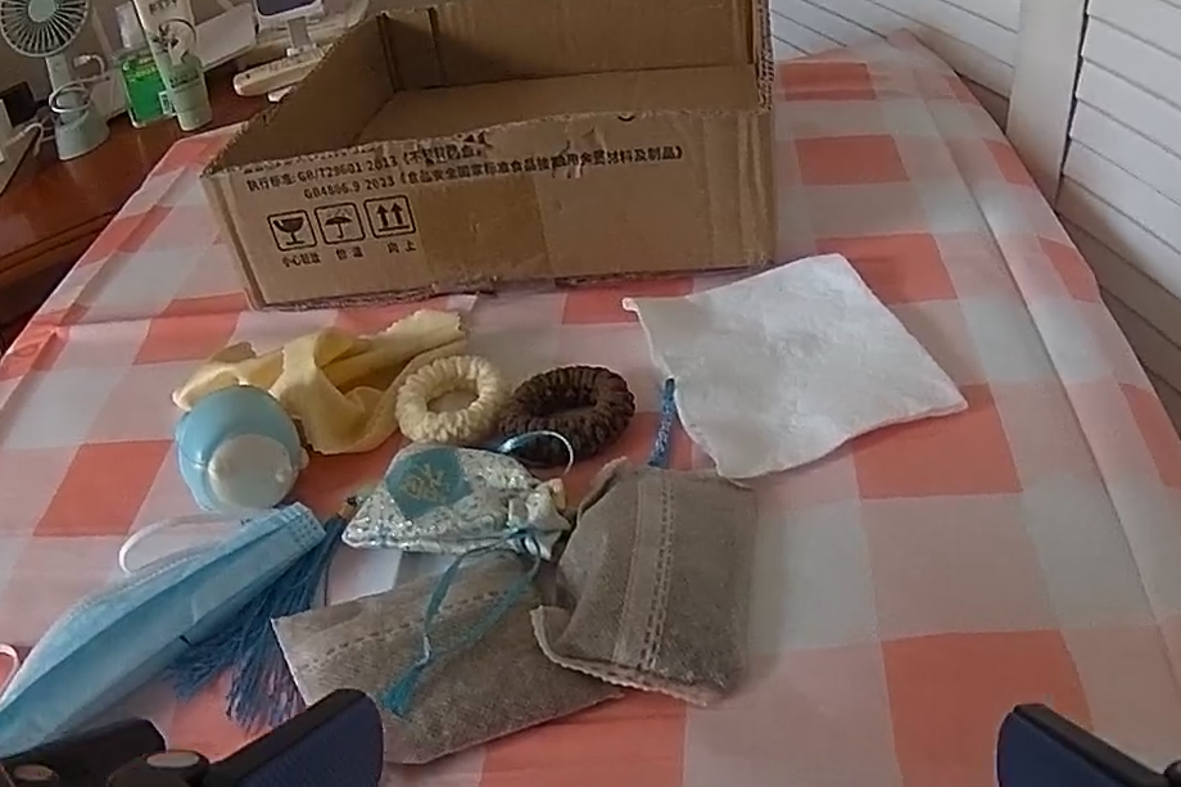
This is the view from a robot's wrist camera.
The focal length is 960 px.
Operator: How wide does the hand have to open to take the cream scrunchie at (x=421, y=423)?
(A) 67mm (B) 40mm (C) 110mm
Robot: B
Operator: Pick the nearer of the wooden nightstand and the pink checked cloth.
(A) the pink checked cloth (B) the wooden nightstand
Robot: A
Operator: Is the white napkin farther from the camera than the blue round toy, or is it the other way around?
(A) the blue round toy (B) the white napkin
Robot: B
